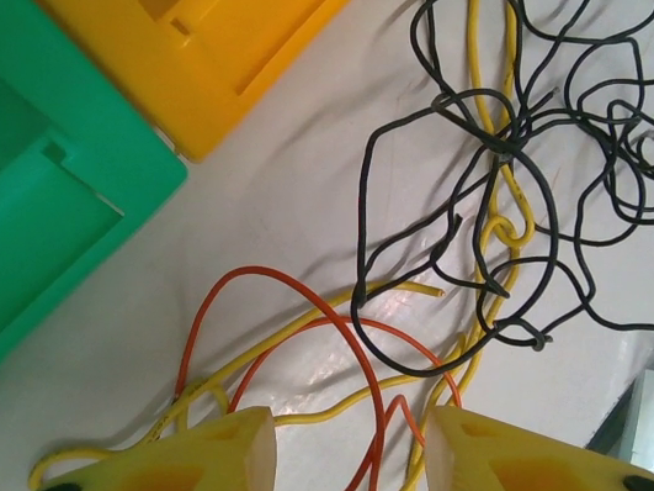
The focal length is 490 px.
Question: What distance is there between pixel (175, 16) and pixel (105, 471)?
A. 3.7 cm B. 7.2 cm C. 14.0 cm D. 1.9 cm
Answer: B.

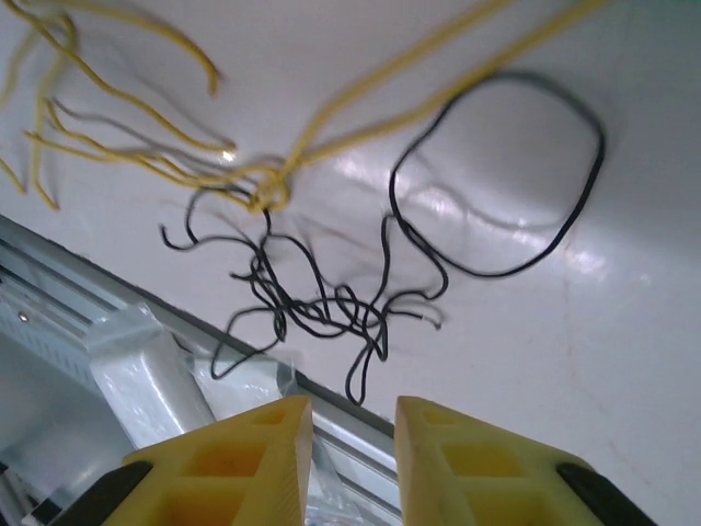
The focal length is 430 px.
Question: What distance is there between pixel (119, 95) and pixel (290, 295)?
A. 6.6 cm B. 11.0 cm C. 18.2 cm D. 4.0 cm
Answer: B.

